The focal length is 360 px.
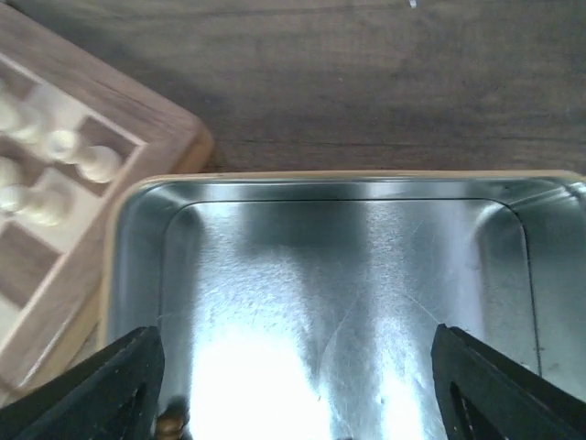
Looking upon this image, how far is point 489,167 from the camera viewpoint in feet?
0.608

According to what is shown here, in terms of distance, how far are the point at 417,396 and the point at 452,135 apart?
0.436ft

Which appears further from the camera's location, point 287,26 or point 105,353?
point 287,26

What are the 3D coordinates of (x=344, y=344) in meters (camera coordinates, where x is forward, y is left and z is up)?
(0.173, -0.026, -0.060)

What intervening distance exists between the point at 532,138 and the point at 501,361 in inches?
6.28

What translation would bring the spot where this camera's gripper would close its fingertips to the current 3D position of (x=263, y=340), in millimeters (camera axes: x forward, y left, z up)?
(79, 15, -25)

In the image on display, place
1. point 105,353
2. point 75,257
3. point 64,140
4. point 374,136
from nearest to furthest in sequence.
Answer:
point 105,353 < point 64,140 < point 75,257 < point 374,136

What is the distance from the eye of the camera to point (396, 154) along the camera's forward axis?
188mm

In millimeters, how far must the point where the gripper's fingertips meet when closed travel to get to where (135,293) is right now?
80

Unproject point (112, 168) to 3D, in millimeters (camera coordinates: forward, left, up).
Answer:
(161, 81, 23)

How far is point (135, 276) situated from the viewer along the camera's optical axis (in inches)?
5.64

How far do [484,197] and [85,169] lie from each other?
0.190 metres

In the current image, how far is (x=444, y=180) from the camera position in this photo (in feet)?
0.460

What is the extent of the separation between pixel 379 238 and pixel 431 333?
0.171 ft

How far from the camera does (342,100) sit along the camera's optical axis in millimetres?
194

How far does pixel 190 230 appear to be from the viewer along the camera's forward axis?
18.3cm

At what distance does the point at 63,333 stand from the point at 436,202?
18.6cm

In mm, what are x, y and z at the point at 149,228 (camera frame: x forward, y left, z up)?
(157, 63, -4)

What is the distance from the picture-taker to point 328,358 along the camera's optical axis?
173mm

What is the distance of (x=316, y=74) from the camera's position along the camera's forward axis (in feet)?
0.644

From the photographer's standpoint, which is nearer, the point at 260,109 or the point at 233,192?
the point at 233,192

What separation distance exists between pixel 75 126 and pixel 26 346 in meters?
0.101

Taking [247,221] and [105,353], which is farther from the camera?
[247,221]

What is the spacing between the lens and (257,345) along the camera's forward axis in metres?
0.174

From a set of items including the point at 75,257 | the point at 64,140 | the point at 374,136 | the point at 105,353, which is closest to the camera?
the point at 105,353

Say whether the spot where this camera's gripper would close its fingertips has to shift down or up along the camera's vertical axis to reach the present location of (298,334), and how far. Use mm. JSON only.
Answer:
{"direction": "down", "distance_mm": 21}

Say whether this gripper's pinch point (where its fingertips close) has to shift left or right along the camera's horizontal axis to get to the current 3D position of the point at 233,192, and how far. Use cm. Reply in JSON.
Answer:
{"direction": "left", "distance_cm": 2.7}
